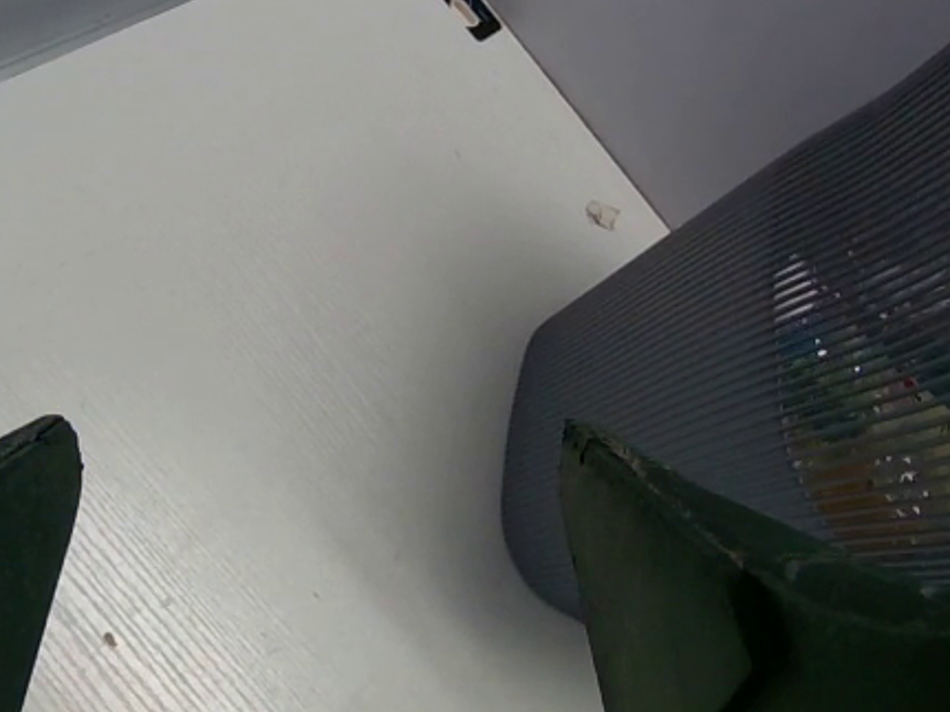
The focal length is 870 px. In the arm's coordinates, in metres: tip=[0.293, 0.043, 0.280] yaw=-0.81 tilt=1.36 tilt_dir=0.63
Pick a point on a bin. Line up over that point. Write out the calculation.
Bin: at (827, 378)
Where the gripper would land: (21, 616)
Gap right in the picture ≈ 0.225 m
Gap up in the picture ≈ 0.071 m
Picture right, in the arm's axes = (cos(yaw), sin(yaw)) = (cos(-0.81), sin(-0.81)) = (0.689, -0.724)
Picture up, in the arm's axes = (-sin(yaw), cos(yaw)) = (0.724, 0.689)
Move = gap right * picture right + gap up * picture up = 0.225 * (0.689, -0.724) + 0.071 * (0.724, 0.689) = (0.206, -0.114) m
Target = tip + move = (0.293, 0.043) + (0.206, -0.114) = (0.499, -0.071) m
Distance to move = sqrt(0.206^2 + (-0.114)^2) = 0.235 m
Lined up before the move (within 0.02 m)? 0.235 >= 0.02, so no
